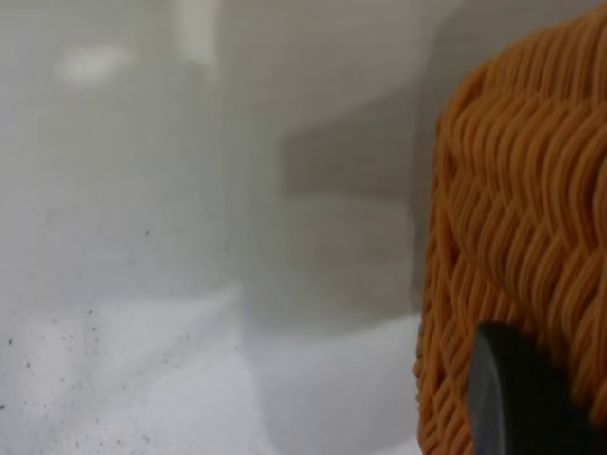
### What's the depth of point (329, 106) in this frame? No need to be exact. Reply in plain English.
The camera is 19 cm from point (329, 106).

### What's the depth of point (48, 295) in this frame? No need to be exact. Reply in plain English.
The camera is 18 cm from point (48, 295).

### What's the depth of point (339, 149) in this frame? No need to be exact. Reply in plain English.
The camera is 19 cm from point (339, 149).

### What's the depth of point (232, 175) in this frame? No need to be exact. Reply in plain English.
The camera is 19 cm from point (232, 175).

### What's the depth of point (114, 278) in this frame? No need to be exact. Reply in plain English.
The camera is 18 cm from point (114, 278).

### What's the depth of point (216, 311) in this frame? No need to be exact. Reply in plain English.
The camera is 20 cm from point (216, 311).

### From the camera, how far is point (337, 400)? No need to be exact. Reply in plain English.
24 cm.

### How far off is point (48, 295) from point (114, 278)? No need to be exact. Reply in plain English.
About 2 cm apart.

